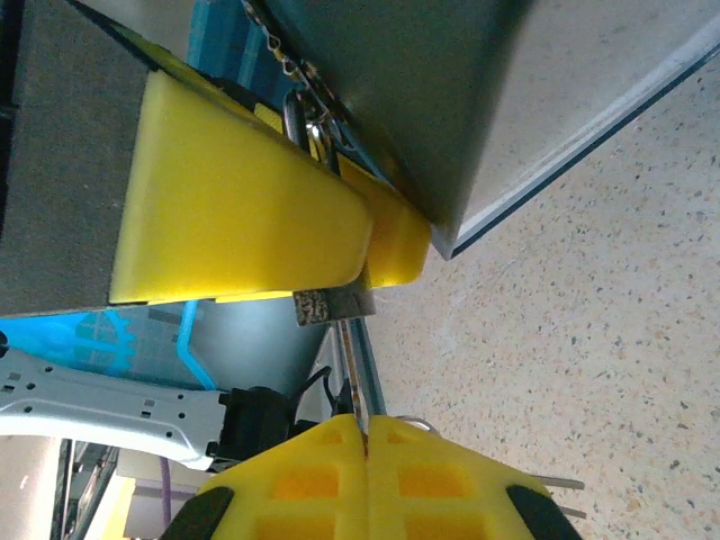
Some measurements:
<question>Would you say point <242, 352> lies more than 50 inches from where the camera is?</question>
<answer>No</answer>
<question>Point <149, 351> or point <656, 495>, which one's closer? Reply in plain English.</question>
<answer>Depth-wise, of point <656, 495> and point <149, 351>, the nearer is point <656, 495>.</answer>
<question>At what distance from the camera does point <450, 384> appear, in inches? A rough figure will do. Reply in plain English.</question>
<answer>The scene depth at point <450, 384> is 13 inches.</answer>
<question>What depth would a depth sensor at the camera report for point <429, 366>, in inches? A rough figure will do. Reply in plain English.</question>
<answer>The picture puts point <429, 366> at a depth of 15 inches.</answer>
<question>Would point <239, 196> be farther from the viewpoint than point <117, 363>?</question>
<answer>No</answer>
